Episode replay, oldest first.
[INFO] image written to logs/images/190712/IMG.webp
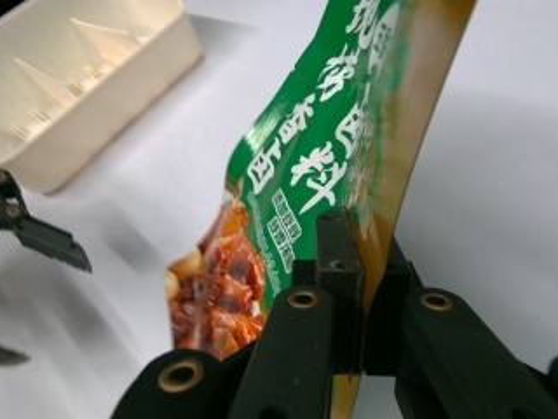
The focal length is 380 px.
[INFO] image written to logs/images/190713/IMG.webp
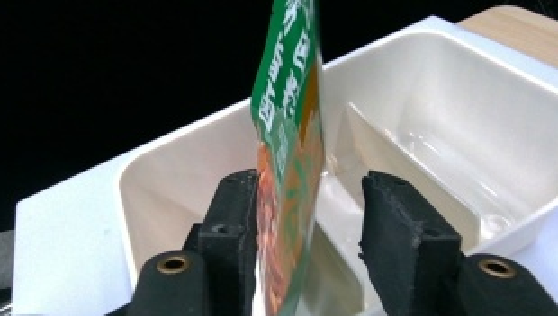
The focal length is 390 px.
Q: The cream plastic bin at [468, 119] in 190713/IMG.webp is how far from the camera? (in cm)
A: 27.3 cm
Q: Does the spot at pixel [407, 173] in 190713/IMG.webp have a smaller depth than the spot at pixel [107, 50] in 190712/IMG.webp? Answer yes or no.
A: yes
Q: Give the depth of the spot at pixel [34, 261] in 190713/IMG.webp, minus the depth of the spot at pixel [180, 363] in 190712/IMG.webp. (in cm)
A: 26.9 cm
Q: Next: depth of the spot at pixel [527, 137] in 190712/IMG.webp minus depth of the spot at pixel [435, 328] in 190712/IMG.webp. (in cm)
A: 14.5 cm
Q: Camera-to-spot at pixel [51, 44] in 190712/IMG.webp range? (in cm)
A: 41.4 cm
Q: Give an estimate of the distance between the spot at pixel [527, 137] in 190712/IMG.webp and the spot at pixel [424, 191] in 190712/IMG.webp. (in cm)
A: 6.7 cm
